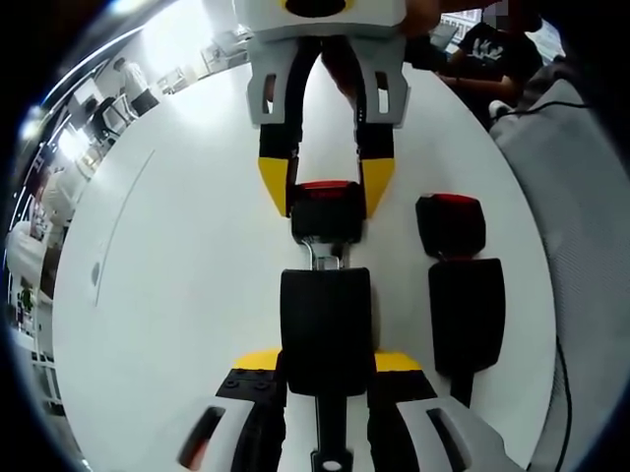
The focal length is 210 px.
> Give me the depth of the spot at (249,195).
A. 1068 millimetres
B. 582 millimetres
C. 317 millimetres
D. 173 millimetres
D.
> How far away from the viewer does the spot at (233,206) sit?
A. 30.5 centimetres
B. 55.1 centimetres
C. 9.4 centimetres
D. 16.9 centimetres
D.
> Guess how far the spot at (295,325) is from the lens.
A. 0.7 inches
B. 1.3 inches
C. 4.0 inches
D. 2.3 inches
C.
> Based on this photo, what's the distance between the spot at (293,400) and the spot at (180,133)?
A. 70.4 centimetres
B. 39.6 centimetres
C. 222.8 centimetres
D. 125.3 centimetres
B.
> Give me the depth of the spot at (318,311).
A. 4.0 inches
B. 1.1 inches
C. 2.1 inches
A.
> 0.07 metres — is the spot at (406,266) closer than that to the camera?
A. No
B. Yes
A.
